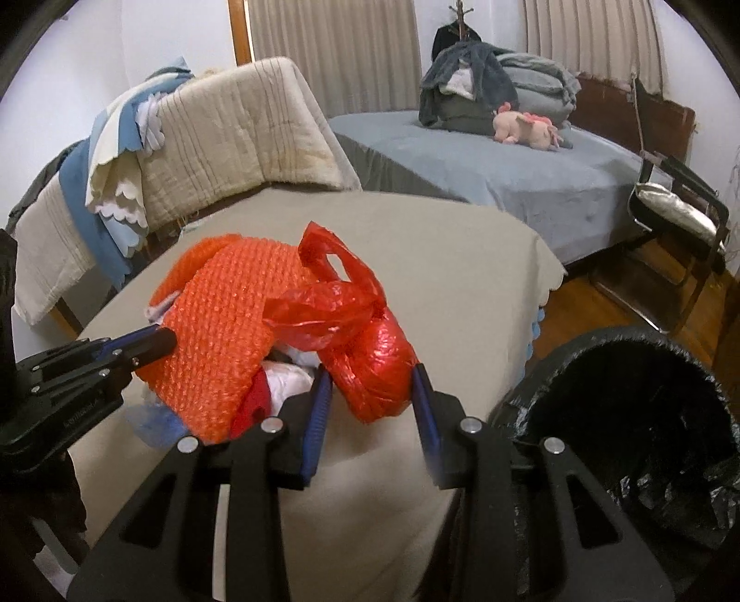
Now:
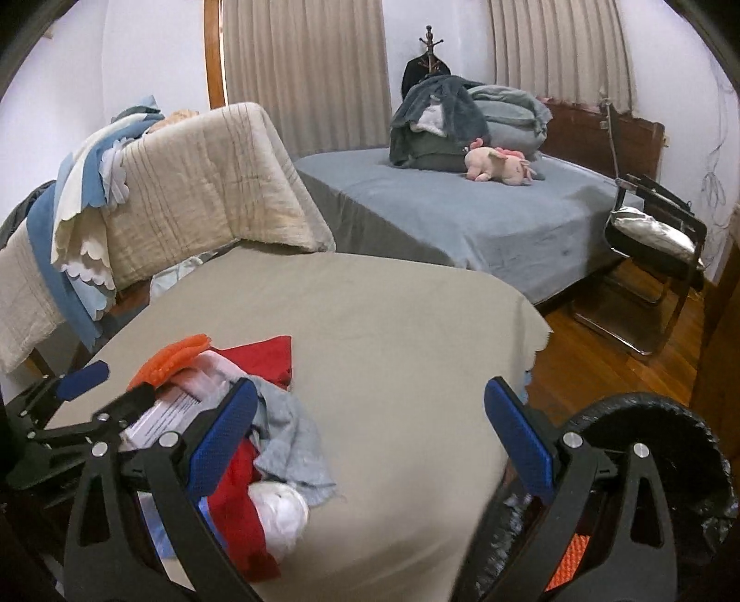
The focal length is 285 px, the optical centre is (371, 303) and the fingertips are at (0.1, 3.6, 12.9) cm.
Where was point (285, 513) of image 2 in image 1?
[292, 386]
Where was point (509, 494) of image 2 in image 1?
[514, 397]
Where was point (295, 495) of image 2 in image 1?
[304, 375]
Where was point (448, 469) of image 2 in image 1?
[455, 368]
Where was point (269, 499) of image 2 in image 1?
[280, 374]
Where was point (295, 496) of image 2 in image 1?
[304, 375]
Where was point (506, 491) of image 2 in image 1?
[512, 391]
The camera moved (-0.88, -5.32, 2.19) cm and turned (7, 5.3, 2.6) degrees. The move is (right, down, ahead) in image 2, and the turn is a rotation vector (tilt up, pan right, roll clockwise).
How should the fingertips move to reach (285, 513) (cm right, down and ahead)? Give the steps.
In image 1: (292, 386)
Lens distortion: too large to triangulate
Depth by eye: about 13.3 cm
Right of the camera: about -5.3 cm
Down from the camera: about 12.8 cm
Offset = (right, down, depth) - fingertips = (-5.3, 12.8, 13.3) - (0.1, 3.6, 12.9) = (-5.4, 9.2, 0.4) cm
Between the fingers? no
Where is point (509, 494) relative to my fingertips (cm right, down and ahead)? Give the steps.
In image 1: (514, 397)
Lens distortion: too large to triangulate
Depth by eye: about 14.9 cm
Right of the camera: about 9.8 cm
Down from the camera: about 13.4 cm
Offset = (right, down, depth) - fingertips = (9.8, 13.4, 14.9) - (0.1, 3.6, 12.9) = (9.7, 9.8, 2.0) cm
Between the fingers? no
